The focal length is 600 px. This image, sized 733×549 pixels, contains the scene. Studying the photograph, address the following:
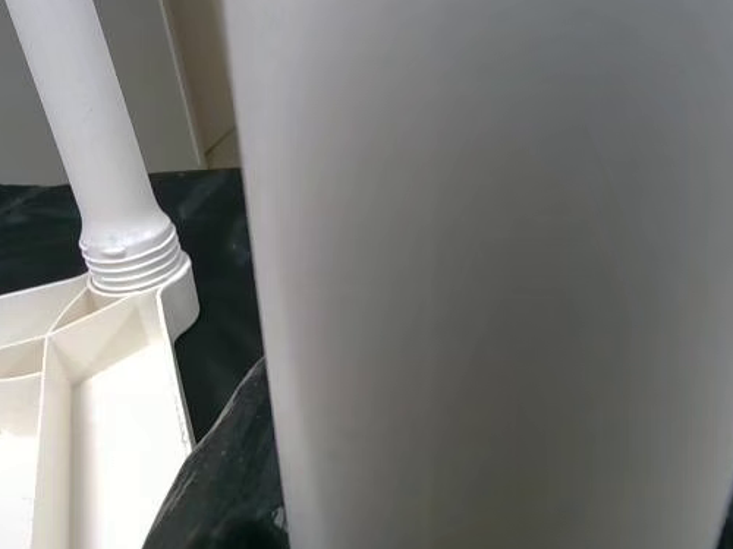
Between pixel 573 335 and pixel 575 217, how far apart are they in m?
0.010

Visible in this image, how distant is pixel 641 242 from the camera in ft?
0.152

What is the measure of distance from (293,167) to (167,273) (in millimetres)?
292

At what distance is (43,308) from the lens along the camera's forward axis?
0.314 meters

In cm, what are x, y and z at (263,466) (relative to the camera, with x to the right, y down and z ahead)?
(-1.1, 2.0, 6.2)

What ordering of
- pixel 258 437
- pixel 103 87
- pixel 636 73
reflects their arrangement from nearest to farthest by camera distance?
1. pixel 636 73
2. pixel 258 437
3. pixel 103 87

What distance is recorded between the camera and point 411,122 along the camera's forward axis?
0.045 meters

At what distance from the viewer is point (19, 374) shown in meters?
0.282

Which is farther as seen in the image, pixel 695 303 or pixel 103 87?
pixel 103 87

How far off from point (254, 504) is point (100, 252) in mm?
275

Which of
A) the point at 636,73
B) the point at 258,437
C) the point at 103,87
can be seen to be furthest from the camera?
the point at 103,87

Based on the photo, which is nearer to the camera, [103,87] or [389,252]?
[389,252]

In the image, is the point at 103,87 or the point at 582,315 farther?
the point at 103,87

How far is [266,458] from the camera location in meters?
0.063

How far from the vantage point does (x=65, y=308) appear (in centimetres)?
31.9

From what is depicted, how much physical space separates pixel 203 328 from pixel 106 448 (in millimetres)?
99

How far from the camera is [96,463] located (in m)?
0.260

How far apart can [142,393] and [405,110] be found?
28.7 cm

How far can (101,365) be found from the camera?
31.2 cm

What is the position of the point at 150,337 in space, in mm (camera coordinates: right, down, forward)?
(-116, 34, 326)

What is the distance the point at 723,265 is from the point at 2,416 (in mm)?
308

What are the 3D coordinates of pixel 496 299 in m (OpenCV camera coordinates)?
(0.011, 0.002, 0.049)

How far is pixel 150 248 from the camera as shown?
0.316m
